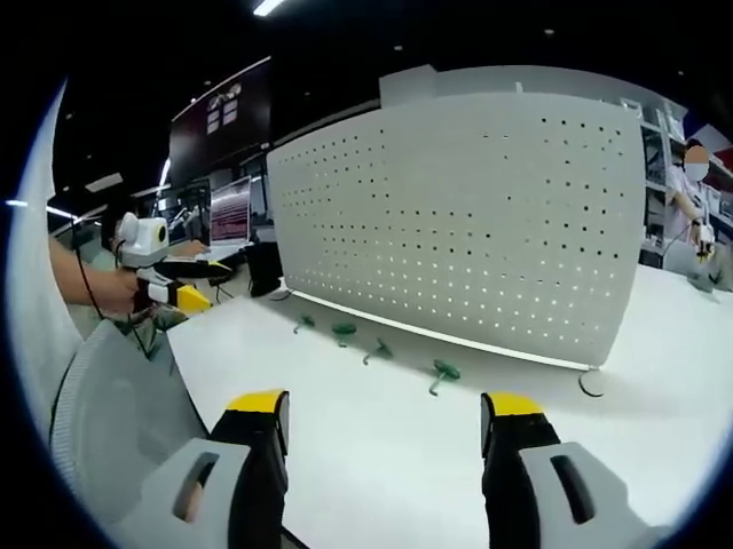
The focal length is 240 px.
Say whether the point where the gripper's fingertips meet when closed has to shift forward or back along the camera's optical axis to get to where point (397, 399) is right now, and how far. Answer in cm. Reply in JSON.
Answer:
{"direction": "forward", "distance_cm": 15.0}

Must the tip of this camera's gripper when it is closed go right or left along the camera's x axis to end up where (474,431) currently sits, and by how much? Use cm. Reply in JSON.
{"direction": "right", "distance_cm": 9.3}

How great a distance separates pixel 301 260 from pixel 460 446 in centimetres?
48.6

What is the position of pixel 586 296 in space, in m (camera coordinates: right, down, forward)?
(0.269, 0.020, 0.230)

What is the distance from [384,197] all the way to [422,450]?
0.345 meters

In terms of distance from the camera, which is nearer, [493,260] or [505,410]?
[505,410]

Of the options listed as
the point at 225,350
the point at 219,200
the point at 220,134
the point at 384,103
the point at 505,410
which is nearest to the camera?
the point at 505,410

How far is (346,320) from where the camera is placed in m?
0.473

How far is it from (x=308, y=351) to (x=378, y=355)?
11.8 cm

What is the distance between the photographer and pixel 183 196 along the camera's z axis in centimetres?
343.6

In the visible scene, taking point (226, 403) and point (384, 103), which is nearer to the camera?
point (226, 403)

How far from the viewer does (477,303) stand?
33.3 centimetres

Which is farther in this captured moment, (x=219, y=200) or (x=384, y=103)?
(x=384, y=103)

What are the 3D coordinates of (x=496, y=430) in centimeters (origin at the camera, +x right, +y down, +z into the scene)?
(4.3, 5.5, 7.0)

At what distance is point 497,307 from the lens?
1.035ft

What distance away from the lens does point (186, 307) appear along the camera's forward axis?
225 mm

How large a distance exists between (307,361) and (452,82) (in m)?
3.156

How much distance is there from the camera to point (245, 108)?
0.540 meters

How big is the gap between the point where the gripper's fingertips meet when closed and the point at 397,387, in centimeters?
19.1

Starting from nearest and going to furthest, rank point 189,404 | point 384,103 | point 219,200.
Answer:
point 189,404 → point 219,200 → point 384,103

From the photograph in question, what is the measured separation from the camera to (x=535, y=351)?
11.73 inches

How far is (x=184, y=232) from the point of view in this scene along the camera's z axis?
3487 mm

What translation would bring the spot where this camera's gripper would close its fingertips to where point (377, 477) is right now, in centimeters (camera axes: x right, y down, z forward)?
(-1.4, 13.4, 5.0)

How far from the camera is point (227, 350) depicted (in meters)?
0.382

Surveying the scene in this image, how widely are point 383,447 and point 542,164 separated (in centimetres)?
36.7

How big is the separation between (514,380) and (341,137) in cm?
46.5

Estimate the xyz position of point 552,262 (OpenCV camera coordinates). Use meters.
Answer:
(0.217, -0.024, 0.249)
